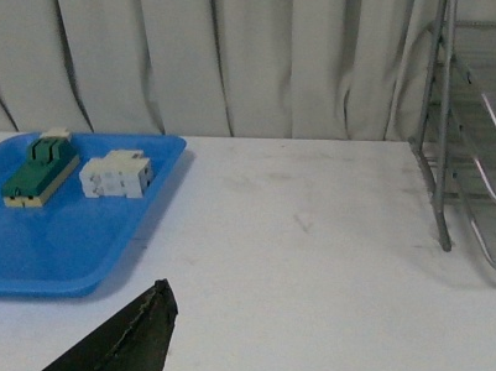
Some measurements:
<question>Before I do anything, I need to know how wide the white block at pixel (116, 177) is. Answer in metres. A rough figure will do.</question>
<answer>0.08 metres.</answer>
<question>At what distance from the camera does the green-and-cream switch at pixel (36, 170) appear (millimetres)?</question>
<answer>608 millimetres.</answer>
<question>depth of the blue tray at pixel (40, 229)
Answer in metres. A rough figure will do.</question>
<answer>0.56 metres.</answer>
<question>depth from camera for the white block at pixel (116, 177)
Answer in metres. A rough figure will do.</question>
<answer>0.59 metres.</answer>
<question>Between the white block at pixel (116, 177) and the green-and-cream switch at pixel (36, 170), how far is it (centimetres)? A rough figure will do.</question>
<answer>11 centimetres.</answer>
